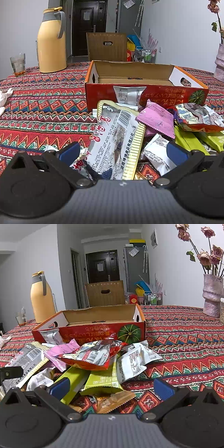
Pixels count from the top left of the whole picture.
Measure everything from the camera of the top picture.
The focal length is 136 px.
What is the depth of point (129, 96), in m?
0.262
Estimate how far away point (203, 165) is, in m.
0.081
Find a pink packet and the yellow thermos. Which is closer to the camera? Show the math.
Pink packet: pixel (156, 120), depth ≈ 23.4 cm
Yellow thermos: pixel (51, 42), depth ≈ 47.8 cm
Compare the depths: 23.4 < 47.8
Closer: pink packet
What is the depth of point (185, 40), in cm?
124.4
